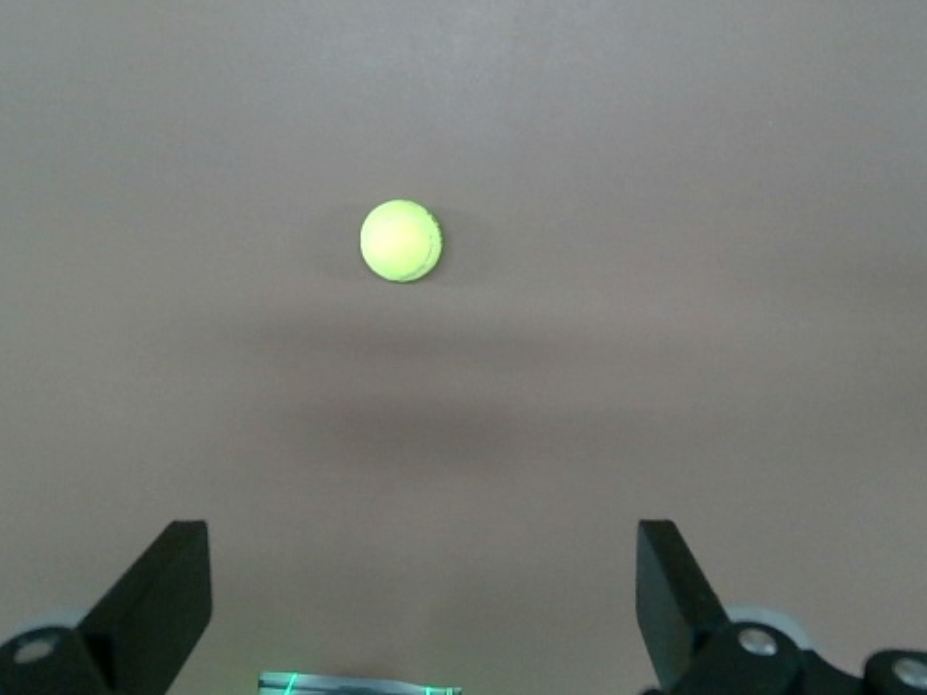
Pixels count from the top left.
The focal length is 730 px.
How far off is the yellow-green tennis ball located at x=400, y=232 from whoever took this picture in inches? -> approximately 22.2in
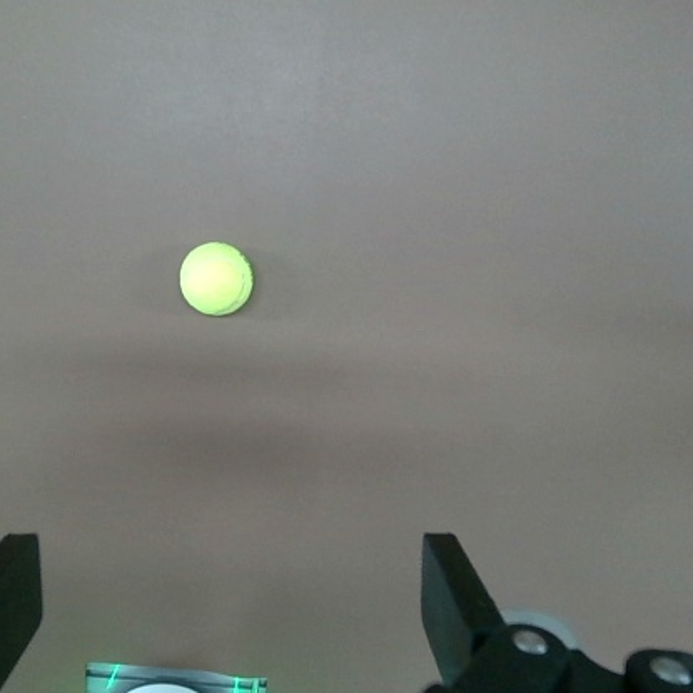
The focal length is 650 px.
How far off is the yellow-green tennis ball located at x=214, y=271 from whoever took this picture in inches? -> approximately 22.1in
